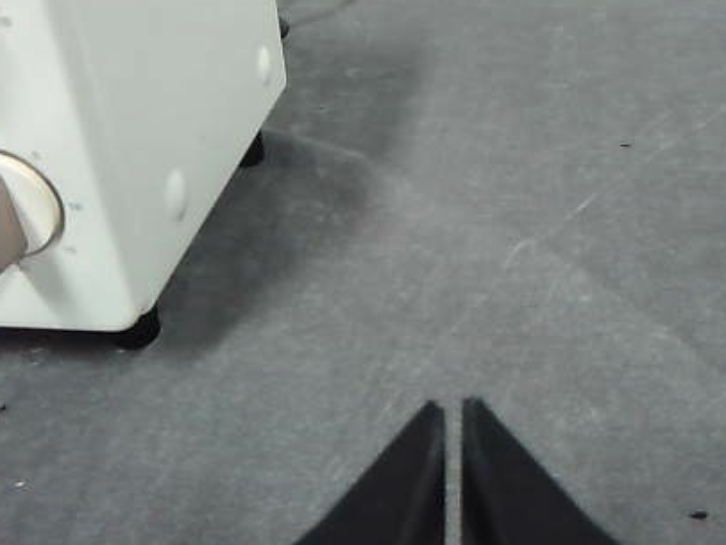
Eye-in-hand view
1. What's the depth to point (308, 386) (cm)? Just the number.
29.6
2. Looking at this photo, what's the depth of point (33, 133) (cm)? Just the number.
24.2
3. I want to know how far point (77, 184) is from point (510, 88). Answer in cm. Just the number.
31.2
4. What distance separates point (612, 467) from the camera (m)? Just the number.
0.255
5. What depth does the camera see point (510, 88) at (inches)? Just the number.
19.4
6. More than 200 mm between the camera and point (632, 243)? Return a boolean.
true
